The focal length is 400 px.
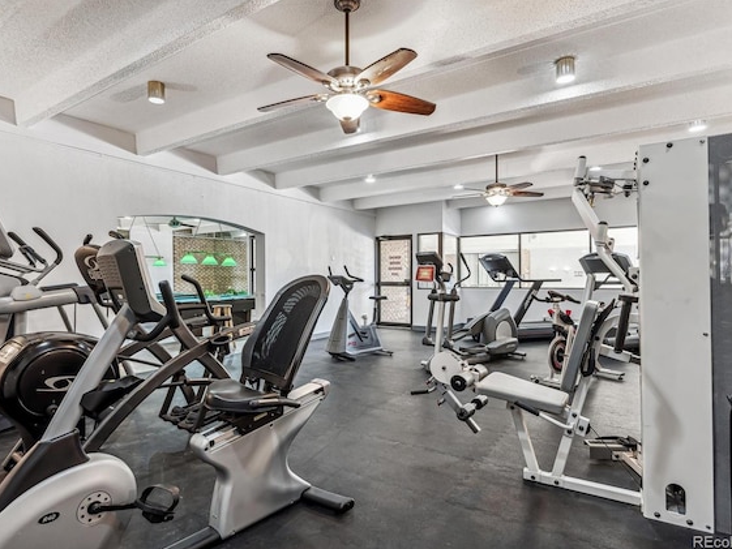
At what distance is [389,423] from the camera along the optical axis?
3.46 metres

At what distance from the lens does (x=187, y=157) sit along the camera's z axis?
555cm

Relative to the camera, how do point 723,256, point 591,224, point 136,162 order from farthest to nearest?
point 136,162 → point 591,224 → point 723,256

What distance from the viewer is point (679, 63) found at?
301 centimetres

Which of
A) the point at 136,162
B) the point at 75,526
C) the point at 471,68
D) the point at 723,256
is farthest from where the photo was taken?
the point at 136,162

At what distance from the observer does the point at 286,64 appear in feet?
7.87

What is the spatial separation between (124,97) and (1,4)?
1409 millimetres

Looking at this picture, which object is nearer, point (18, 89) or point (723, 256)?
point (723, 256)

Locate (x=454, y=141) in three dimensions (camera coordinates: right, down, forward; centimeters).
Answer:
(111, -167, 508)

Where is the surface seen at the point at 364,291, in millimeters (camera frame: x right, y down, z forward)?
(-31, 390, 9234)

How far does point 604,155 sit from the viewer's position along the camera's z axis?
536cm

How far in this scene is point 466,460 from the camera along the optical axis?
2750 mm

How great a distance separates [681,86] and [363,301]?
663 cm

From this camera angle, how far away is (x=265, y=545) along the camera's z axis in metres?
1.86

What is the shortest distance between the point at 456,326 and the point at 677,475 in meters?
5.57

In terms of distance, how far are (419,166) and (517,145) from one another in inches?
51.7

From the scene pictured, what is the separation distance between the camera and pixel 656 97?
12.9 feet

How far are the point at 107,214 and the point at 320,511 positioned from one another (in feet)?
13.8

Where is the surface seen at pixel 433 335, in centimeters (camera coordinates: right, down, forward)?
(130, 118, 773)

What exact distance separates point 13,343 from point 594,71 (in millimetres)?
4535

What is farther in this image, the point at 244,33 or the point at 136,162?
the point at 136,162

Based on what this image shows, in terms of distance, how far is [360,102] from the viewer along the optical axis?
2836 millimetres

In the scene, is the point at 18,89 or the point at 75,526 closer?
the point at 75,526
